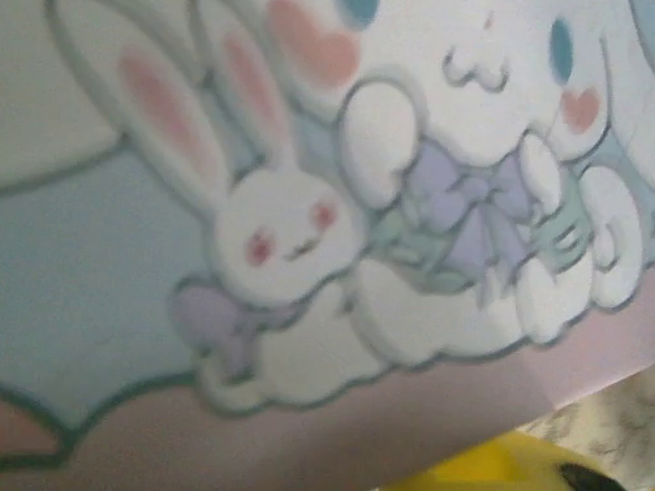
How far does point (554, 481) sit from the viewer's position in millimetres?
62

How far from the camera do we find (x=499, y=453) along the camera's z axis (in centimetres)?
7.3

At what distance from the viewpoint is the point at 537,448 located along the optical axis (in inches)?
2.78

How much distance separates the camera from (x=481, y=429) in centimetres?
6.8

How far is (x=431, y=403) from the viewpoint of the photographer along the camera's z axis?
0.217ft

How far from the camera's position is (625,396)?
0.784ft

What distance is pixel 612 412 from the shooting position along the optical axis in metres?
0.232
